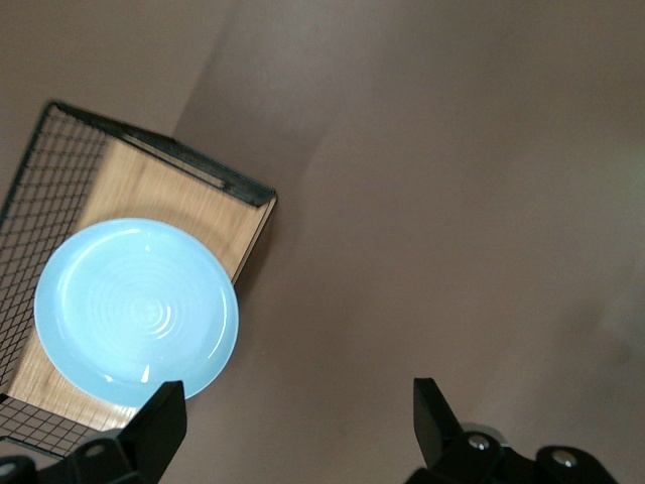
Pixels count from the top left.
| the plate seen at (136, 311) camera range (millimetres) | 366 |
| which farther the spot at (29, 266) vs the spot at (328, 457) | spot at (328, 457) |
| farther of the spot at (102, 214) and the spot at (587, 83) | spot at (587, 83) |
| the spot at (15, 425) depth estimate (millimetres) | 532 |
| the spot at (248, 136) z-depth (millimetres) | 512 |
